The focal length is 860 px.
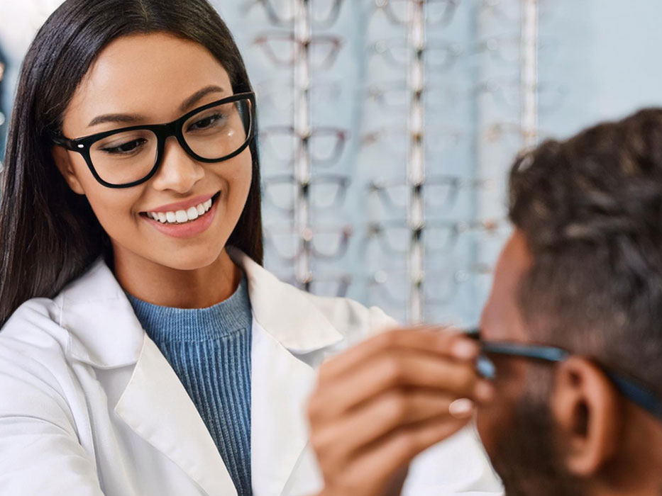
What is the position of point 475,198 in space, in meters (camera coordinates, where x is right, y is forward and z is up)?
(0.51, 3.01, 0.17)

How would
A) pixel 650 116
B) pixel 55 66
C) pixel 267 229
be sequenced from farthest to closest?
1. pixel 267 229
2. pixel 55 66
3. pixel 650 116

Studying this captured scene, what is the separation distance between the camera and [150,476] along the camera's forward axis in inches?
51.3

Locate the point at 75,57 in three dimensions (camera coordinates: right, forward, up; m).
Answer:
(-0.37, 1.25, 0.27)

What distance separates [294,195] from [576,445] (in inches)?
85.5

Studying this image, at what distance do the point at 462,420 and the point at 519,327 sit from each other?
0.10 metres

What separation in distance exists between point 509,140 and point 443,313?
0.63 m

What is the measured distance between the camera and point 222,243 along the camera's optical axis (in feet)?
4.42

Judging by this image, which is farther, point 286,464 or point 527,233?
point 286,464

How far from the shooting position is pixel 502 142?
9.50 feet

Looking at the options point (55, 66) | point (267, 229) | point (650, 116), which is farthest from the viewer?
point (267, 229)

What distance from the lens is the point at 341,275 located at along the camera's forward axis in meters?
2.80

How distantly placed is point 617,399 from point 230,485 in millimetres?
784

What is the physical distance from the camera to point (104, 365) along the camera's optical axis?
131cm

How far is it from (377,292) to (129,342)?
162 centimetres

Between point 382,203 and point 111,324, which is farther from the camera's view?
point 382,203

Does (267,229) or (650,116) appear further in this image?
(267,229)

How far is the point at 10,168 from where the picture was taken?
135 centimetres

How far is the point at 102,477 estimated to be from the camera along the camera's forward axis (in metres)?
1.26

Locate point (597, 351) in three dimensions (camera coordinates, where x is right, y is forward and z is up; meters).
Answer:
(0.20, 0.64, -0.08)

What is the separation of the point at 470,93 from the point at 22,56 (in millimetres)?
1435

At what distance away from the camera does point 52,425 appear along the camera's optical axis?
1184 mm

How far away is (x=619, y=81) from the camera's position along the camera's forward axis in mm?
2828
